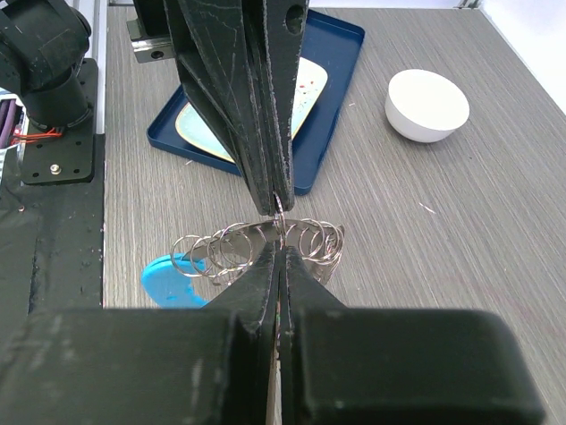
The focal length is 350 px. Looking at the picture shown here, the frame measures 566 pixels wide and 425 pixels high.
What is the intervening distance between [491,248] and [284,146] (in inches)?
14.71

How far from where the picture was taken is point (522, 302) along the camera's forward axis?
38.4 cm

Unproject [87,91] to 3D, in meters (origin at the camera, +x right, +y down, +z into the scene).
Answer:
(-0.247, -0.152, 0.439)

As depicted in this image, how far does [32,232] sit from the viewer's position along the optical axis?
13.67 inches

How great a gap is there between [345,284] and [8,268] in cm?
32.6

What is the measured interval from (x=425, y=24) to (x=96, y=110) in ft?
1.90

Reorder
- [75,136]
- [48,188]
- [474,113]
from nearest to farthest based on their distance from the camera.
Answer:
[48,188], [75,136], [474,113]

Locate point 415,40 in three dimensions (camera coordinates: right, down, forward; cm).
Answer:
(23.3, -30.2, 60.8)

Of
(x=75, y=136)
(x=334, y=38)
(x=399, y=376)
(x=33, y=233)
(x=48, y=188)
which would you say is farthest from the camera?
(x=334, y=38)

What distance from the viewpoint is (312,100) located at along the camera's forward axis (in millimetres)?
459

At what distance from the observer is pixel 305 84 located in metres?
0.49

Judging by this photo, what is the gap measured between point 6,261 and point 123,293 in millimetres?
114

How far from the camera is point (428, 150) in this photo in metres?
0.48

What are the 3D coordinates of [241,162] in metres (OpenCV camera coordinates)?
(-0.019, -0.023, 0.163)

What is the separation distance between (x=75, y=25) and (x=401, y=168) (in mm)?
393

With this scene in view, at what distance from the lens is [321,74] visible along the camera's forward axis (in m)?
0.49

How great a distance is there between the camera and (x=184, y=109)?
42.1cm

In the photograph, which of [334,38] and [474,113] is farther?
[334,38]

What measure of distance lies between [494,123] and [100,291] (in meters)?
0.58

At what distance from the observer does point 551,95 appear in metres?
0.58

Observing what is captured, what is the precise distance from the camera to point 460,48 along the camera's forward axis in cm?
61.5

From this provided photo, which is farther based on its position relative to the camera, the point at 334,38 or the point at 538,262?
the point at 334,38
